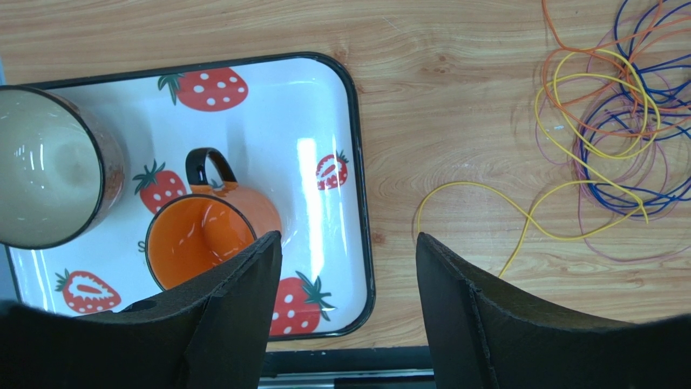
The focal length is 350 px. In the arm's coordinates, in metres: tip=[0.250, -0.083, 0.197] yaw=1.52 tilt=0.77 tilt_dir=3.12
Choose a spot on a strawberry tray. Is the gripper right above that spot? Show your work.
Strawberry tray: at (268, 105)
Going straight down, the gripper lands at: (356, 197)
Gap right in the picture: about -0.083 m
Gap up in the picture: about 0.085 m
Picture right, in the arm's axes = (cos(yaw), sin(yaw)) = (cos(1.52), sin(1.52)) = (0.051, 0.999)
Picture up, in the arm's axes = (-sin(yaw), cos(yaw)) = (-0.999, 0.051)
Move = gap right * picture right + gap up * picture up = -0.083 * (0.051, 0.999) + 0.085 * (-0.999, 0.051) = (-0.089, -0.079) m
New position = tip + move = (0.250, -0.083) + (-0.089, -0.079) = (0.161, -0.162) m
Distance to move = sqrt((-0.089)^2 + (-0.079)^2) = 0.119 m
Lined up (within 0.02 m)? 0.119 >= 0.02, so no
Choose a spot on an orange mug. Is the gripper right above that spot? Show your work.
Orange mug: at (195, 239)
Going straight down, the gripper lands at: (356, 197)
Gap right in the picture: about -0.148 m
Gap up in the picture: about -0.038 m
Picture right, in the arm's axes = (cos(yaw), sin(yaw)) = (cos(1.52), sin(1.52)) = (0.051, 0.999)
Picture up, in the arm's axes = (-sin(yaw), cos(yaw)) = (-0.999, 0.051)
Move = gap right * picture right + gap up * picture up = -0.148 * (0.051, 0.999) + (-0.038) * (-0.999, 0.051) = (0.030, -0.150) m
New position = tip + move = (0.250, -0.083) + (0.030, -0.150) = (0.280, -0.233) m
Distance to move = sqrt(0.030^2 + (-0.150)^2) = 0.153 m
Lined up (within 0.02 m)? 0.153 >= 0.02, so no
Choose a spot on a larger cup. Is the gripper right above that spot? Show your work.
Larger cup: at (48, 170)
Going straight down, the gripper lands at: (356, 197)
Gap right in the picture: about -0.288 m
Gap up in the picture: about 0.024 m
Picture right, in the arm's axes = (cos(yaw), sin(yaw)) = (cos(1.52), sin(1.52)) = (0.051, 0.999)
Picture up, in the arm's axes = (-sin(yaw), cos(yaw)) = (-0.999, 0.051)
Move = gap right * picture right + gap up * picture up = -0.288 * (0.051, 0.999) + 0.024 * (-0.999, 0.051) = (-0.039, -0.286) m
New position = tip + move = (0.250, -0.083) + (-0.039, -0.286) = (0.211, -0.369) m
Distance to move = sqrt((-0.039)^2 + (-0.286)^2) = 0.289 m
Lined up (within 0.02 m)? 0.289 >= 0.02, so no
